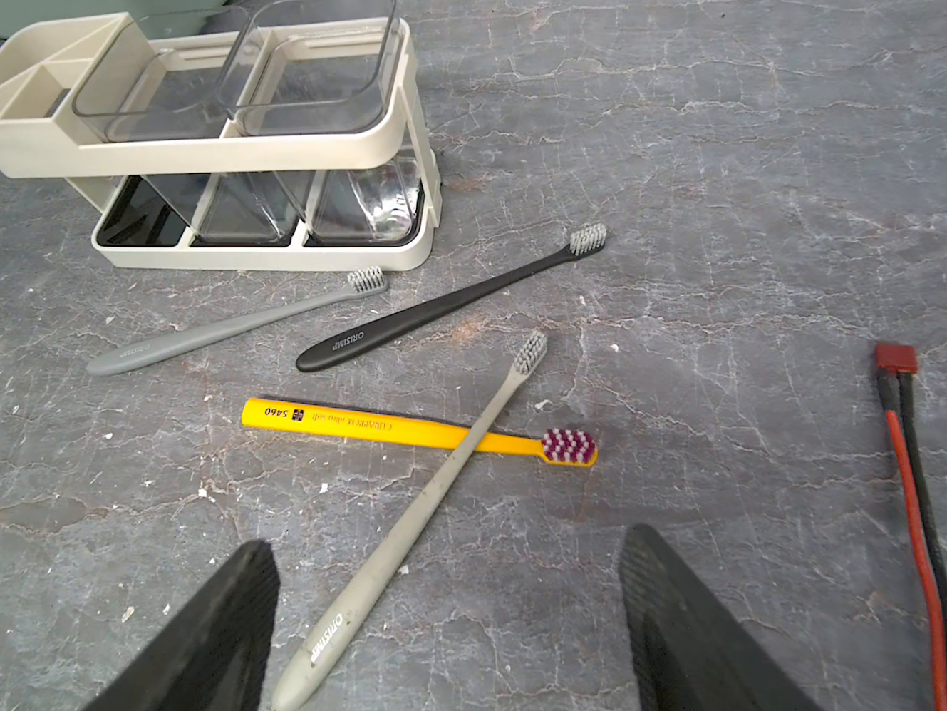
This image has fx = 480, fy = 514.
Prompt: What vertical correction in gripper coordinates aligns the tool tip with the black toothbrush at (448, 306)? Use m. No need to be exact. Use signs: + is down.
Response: 0.03

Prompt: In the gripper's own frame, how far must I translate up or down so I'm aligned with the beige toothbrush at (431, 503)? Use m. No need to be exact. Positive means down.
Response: 0.08

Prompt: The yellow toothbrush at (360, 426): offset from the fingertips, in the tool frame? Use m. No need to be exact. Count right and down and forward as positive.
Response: -0.04, 0.07, 0.13

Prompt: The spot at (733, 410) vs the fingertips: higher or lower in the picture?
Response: Higher

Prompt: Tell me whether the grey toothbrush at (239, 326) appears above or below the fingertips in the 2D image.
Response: Above

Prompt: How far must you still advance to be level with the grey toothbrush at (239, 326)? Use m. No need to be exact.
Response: 0.19

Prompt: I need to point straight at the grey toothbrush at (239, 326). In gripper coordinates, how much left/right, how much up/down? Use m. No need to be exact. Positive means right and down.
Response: -0.12, 0.05

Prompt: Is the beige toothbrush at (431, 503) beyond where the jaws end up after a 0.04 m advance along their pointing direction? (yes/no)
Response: Yes

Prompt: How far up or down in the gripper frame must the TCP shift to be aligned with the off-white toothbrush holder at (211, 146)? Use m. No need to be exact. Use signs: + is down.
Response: -0.05

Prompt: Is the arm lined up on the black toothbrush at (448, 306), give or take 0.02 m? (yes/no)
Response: No

